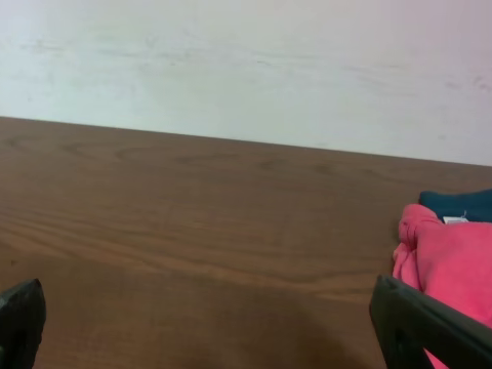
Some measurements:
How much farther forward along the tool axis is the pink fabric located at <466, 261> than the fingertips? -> About 0.155 meters
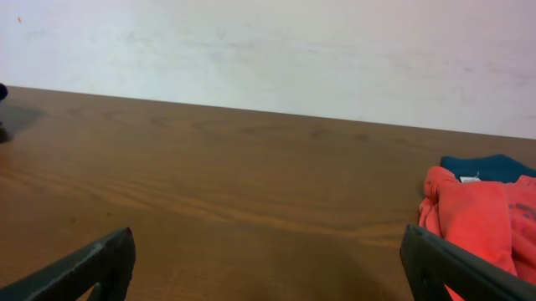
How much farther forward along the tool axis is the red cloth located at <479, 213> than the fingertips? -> About 0.155 meters
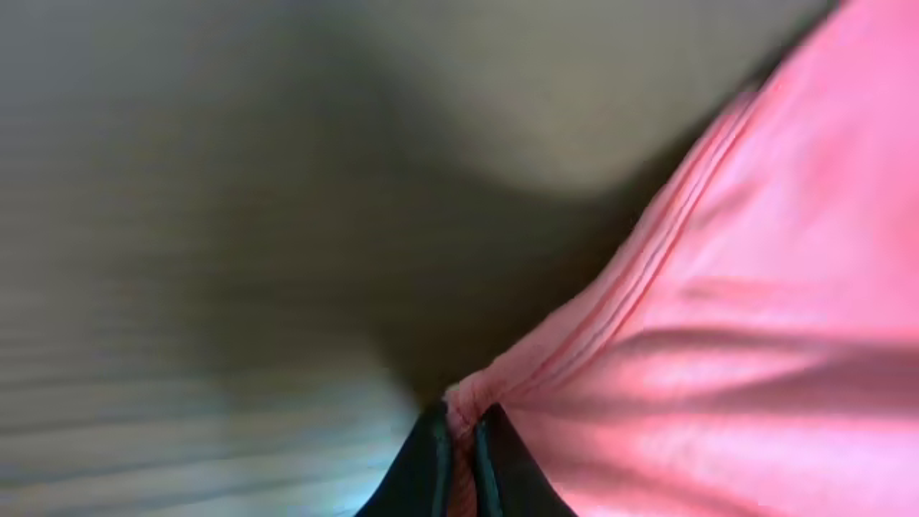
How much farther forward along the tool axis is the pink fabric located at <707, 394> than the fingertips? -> About 0.058 meters
